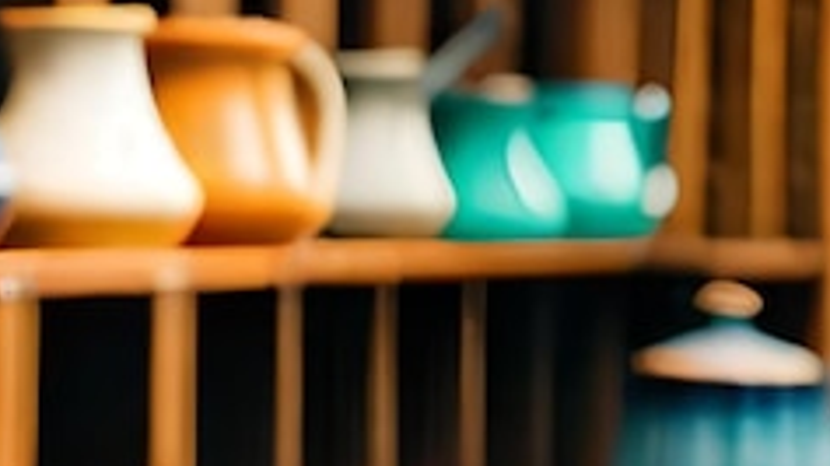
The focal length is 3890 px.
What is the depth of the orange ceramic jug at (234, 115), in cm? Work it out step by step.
Edge pixels: (245, 16), (245, 244)
Physical size ≈ 17.0 cm
Apparent size = 244 - 16 = 228 px
Depth = focal length · physical size / apparent size = 3890 · 17.0 / 228 = 290.0 cm
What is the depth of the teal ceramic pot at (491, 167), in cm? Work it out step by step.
Edge pixels: (500, 74), (500, 240)
Physical size ≈ 14.7 cm
Apparent size = 240 - 74 = 166 px
Depth = focal length · physical size / apparent size = 3890 · 14.7 / 166 = 344.5 cm
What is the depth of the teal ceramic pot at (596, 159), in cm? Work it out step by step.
Edge pixels: (605, 82), (605, 237)
Physical size ≈ 14.1 cm
Apparent size = 237 - 82 = 155 px
Depth = focal length · physical size / apparent size = 3890 · 14.1 / 155 = 353.9 cm
